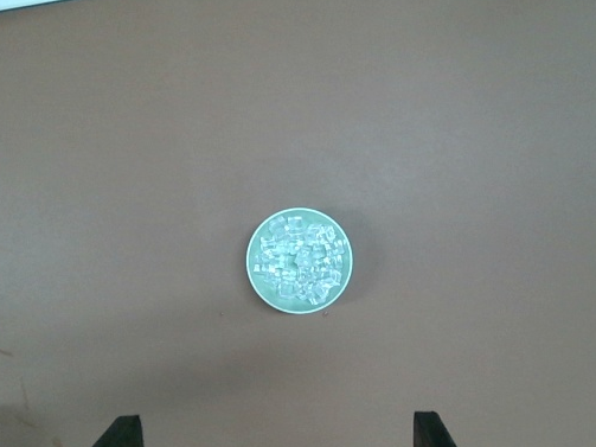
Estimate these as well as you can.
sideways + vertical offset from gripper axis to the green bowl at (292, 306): 0.8 cm to the left, 5.9 cm down
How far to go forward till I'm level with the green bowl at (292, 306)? about 43.5 cm
